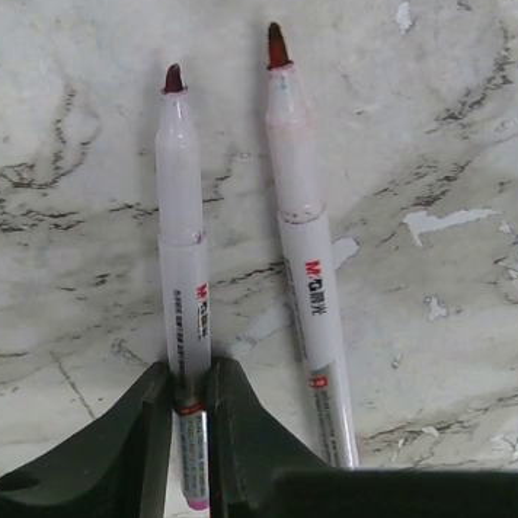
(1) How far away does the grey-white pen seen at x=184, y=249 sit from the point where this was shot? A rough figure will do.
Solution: Looks like 12 cm.
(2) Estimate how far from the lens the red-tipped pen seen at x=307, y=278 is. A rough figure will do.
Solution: Estimated at 12 cm.
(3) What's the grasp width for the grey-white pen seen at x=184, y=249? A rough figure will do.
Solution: Probably around 1 cm.
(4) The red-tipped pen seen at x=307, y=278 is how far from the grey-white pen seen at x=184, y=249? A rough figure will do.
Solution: About 3 cm apart.
